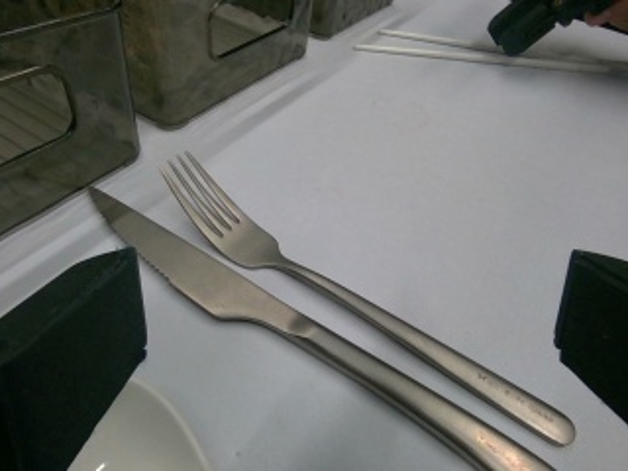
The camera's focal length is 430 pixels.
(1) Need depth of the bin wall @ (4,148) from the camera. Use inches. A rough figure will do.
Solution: 8 in
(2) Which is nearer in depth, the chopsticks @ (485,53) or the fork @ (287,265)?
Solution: The fork
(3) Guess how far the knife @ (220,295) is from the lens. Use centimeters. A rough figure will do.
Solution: 17 cm
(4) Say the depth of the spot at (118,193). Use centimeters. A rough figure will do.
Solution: 21 cm
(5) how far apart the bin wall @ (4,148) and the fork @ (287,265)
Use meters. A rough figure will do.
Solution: 0.16 m
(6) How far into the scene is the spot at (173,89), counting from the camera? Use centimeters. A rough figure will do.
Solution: 23 cm
